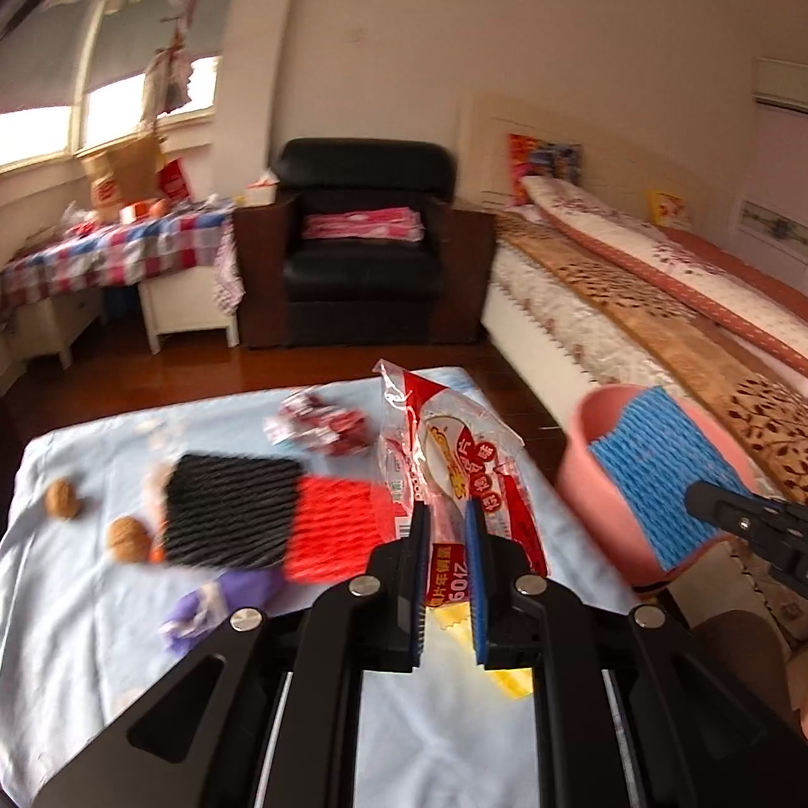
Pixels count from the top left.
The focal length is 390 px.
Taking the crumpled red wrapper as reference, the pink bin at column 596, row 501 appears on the right side in the photo.
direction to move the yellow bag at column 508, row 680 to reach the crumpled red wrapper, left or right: left
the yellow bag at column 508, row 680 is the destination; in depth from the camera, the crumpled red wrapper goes closer
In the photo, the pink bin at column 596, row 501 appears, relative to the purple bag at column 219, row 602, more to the right.
